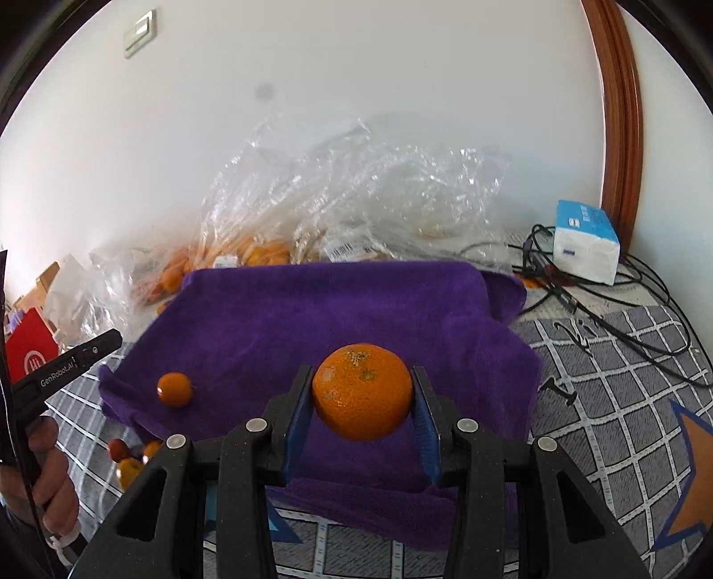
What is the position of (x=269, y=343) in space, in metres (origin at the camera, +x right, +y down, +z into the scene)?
(-0.085, 0.037, 0.242)

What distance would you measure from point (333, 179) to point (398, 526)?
36.4 centimetres

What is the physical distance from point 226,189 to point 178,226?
0.182 metres

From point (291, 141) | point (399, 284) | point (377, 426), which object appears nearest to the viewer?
point (377, 426)

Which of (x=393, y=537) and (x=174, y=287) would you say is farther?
(x=174, y=287)

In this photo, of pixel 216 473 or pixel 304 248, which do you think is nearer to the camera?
pixel 216 473

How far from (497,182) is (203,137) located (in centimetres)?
44.6

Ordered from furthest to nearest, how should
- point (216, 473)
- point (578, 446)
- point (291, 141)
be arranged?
point (291, 141), point (578, 446), point (216, 473)

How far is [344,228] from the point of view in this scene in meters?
0.315

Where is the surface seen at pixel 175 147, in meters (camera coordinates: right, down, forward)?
(-0.325, -0.272, 0.340)

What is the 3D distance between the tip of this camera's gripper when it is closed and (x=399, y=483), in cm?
6.9

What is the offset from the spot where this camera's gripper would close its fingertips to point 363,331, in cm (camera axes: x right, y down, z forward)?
(0.0, -1.2, 10.9)

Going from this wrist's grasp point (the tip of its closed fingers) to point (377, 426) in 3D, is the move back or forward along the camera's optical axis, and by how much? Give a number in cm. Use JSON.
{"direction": "back", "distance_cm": 3.9}

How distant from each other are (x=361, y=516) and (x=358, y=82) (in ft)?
1.462

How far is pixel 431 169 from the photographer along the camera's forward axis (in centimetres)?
26.9

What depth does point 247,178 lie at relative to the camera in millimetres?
328

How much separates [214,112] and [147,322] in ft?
1.114

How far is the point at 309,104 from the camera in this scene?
0.309 m

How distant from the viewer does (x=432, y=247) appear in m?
0.309

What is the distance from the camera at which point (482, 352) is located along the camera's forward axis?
0.163 metres

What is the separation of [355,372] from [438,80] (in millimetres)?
391

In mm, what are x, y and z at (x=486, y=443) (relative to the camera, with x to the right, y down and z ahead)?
(35, 40, 65)

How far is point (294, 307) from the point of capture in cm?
28.0

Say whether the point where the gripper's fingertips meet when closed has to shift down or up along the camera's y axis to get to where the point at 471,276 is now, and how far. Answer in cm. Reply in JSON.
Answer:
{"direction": "up", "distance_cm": 6.0}

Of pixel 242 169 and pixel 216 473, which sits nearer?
pixel 216 473

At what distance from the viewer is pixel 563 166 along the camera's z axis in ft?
1.029

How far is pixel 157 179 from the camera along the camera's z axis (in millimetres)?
372
